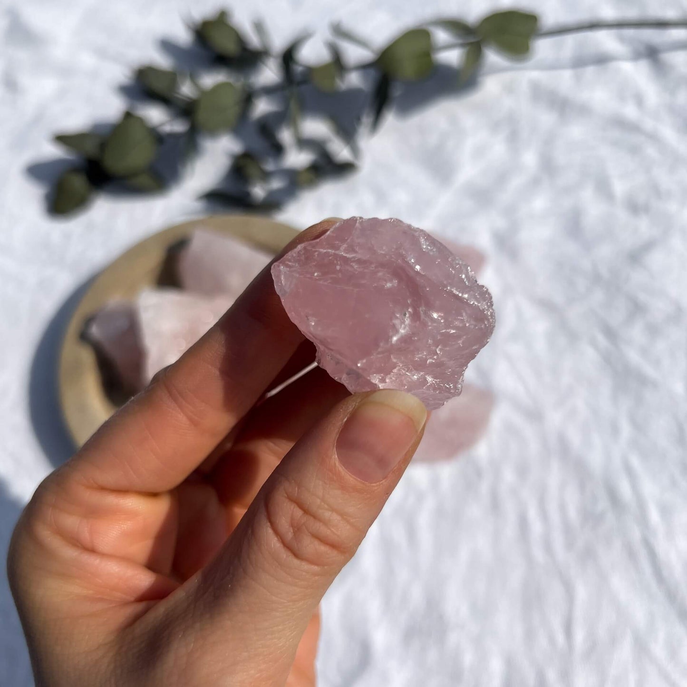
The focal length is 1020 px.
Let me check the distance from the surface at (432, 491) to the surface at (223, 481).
9.8 cm
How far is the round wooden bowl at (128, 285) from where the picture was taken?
42.6 cm
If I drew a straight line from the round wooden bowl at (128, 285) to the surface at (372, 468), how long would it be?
18.5 cm
